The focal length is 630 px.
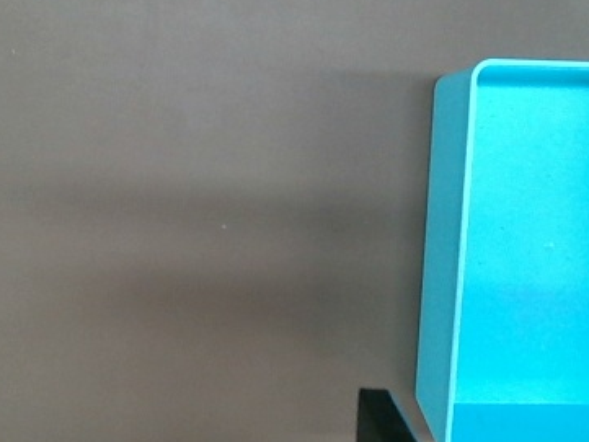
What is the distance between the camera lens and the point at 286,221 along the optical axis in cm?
56.4

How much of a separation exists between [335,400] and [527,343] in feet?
0.60

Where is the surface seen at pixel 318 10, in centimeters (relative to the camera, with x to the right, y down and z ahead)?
(2.0, -17.9, 53.1)

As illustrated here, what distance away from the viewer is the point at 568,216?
592mm

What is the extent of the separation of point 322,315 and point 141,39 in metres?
0.29

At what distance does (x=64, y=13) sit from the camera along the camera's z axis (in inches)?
19.83

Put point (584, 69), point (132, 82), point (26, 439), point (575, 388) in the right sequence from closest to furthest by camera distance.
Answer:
point (584, 69) → point (132, 82) → point (26, 439) → point (575, 388)

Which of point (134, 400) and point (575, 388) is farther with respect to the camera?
point (575, 388)

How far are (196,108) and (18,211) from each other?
7.12 inches

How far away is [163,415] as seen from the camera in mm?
585

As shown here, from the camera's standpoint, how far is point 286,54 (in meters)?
0.54

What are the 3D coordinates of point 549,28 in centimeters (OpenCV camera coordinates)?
(21.8, -16.7, 56.0)

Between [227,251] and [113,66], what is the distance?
190 millimetres

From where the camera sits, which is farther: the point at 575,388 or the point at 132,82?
the point at 575,388

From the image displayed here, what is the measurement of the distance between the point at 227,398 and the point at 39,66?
342 mm

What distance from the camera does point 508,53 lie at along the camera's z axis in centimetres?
55.9

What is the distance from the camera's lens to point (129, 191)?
541 mm

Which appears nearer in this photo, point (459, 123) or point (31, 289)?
point (459, 123)

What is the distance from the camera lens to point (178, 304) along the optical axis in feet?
1.86

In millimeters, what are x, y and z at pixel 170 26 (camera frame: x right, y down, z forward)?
(-105, -165, 518)

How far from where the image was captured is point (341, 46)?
540 mm

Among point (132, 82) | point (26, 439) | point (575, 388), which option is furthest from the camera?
point (575, 388)

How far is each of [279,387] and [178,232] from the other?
0.563 ft
